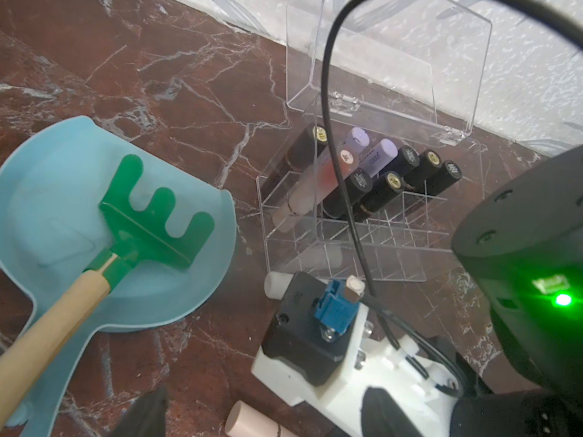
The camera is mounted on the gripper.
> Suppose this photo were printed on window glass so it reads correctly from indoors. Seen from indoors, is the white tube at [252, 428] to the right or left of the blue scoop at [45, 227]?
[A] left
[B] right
[B]
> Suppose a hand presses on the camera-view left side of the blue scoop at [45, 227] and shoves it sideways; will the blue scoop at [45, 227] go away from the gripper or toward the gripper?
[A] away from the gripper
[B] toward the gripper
[B]
